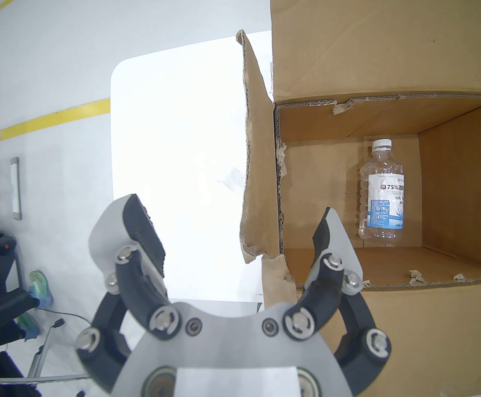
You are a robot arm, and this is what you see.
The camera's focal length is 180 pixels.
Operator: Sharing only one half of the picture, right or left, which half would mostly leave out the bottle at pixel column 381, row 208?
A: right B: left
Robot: B
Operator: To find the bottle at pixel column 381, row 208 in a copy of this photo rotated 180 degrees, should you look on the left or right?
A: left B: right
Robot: A
